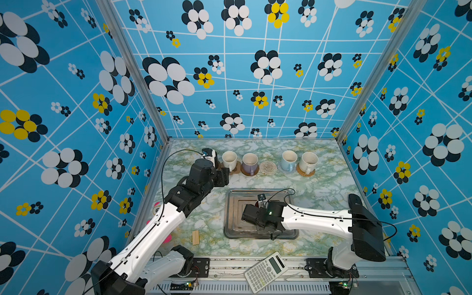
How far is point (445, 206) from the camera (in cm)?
61.7
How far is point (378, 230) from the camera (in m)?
0.46
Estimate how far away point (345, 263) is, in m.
0.60
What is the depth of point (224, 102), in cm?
105.9
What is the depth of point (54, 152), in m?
0.54
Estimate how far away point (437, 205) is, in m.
0.64
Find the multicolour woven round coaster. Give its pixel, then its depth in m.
(267, 167), 1.073 m
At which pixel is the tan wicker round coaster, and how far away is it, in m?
(298, 169), 1.063 m
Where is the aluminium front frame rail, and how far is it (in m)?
(227, 277), 0.738 m
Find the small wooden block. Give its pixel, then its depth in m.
(195, 234), 0.827 m
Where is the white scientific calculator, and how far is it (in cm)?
(269, 268), 73.9 cm
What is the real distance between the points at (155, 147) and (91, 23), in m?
0.65
